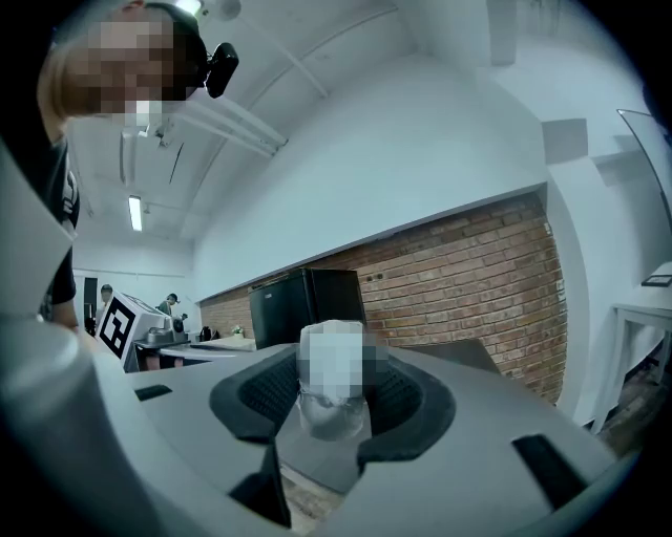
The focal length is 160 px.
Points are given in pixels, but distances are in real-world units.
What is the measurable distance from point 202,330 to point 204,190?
7.658ft

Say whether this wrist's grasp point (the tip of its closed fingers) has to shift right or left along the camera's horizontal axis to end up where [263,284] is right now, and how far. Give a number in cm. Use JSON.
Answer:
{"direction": "left", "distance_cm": 28.6}

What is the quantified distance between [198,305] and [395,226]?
4.278m

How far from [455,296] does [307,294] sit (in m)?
0.750

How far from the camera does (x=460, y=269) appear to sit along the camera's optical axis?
0.701 metres

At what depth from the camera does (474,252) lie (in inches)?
26.23

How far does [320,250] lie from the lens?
1.052 meters

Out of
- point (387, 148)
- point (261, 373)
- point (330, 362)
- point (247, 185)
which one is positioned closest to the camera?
point (261, 373)

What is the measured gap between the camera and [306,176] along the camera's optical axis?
120.3 cm

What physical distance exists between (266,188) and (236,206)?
726 mm

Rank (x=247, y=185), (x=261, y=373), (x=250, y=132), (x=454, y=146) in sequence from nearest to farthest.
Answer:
(x=261, y=373)
(x=454, y=146)
(x=250, y=132)
(x=247, y=185)

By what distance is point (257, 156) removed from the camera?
69.25 inches

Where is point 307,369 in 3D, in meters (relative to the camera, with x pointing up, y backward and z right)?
(-0.059, -0.079, -0.015)

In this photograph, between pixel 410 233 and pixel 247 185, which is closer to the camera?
pixel 410 233

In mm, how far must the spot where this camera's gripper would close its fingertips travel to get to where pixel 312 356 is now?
27

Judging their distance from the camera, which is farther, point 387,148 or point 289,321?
point 387,148

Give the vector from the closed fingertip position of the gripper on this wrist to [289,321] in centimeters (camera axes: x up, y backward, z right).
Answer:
(-14.7, -42.4, -15.1)

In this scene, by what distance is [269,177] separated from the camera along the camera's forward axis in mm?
1513

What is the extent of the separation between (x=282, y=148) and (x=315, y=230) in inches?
46.22

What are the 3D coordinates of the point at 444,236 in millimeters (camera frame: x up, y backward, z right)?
(156, -757, 603)

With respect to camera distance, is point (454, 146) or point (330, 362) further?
point (454, 146)

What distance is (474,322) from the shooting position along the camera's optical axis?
0.631 metres

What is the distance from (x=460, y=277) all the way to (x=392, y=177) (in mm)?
665

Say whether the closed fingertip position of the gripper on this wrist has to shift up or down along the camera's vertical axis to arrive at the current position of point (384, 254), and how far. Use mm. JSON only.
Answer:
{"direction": "up", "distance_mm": 118}

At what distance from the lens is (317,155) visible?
1156mm

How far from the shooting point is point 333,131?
1094 mm

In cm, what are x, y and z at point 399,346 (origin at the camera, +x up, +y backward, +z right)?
(-48.2, -83.5, 38.5)
